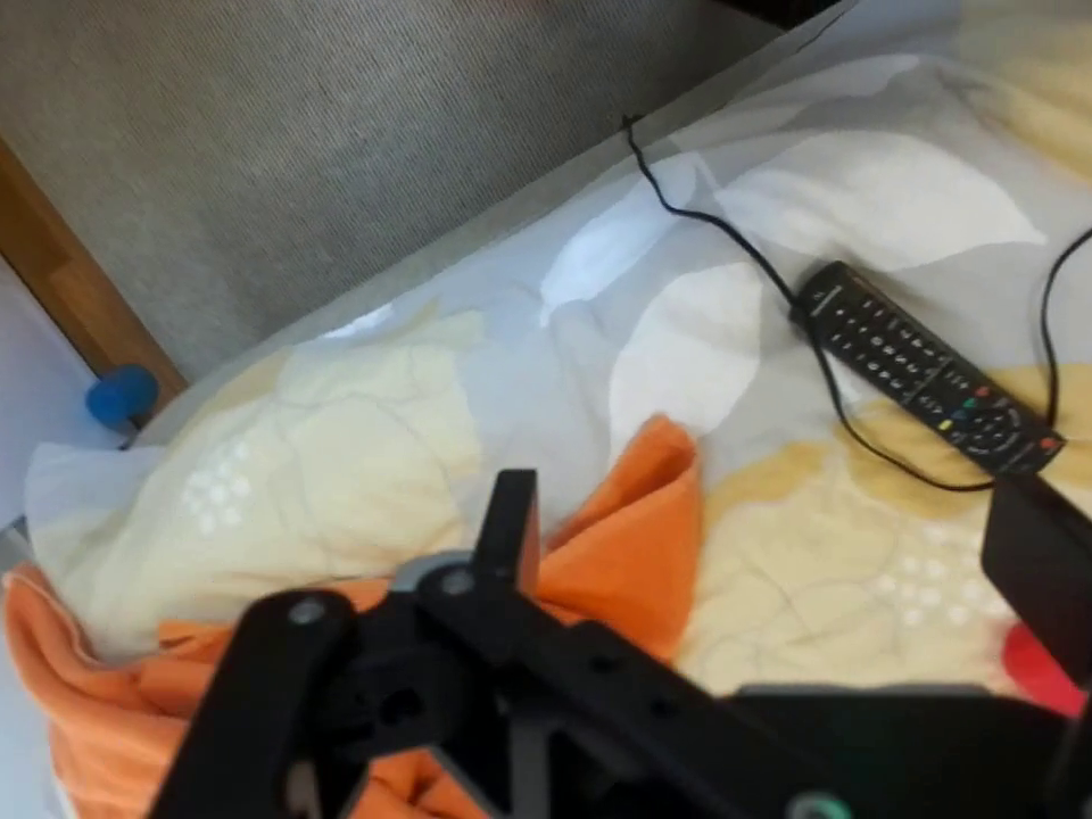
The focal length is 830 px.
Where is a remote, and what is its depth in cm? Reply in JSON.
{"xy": [926, 367], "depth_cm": 54.9}
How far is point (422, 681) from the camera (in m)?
0.113
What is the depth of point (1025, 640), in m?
0.625
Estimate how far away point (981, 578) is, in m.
0.625
